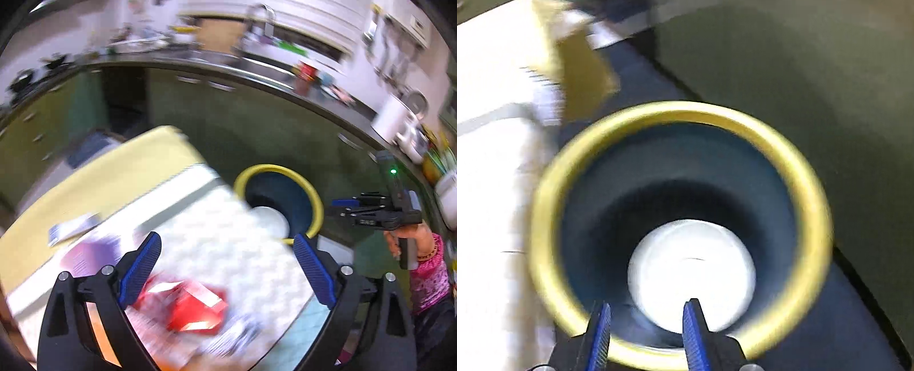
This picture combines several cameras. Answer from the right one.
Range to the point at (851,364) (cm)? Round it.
Roughly 74cm.

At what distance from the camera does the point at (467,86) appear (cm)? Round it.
I'd estimate 31cm.

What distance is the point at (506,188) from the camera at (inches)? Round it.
9in or so.

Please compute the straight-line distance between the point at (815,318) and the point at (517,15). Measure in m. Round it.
Best guess: 0.95m.

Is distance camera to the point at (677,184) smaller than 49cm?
yep

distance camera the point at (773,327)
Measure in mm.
The point at (773,327) sits about 218mm away.

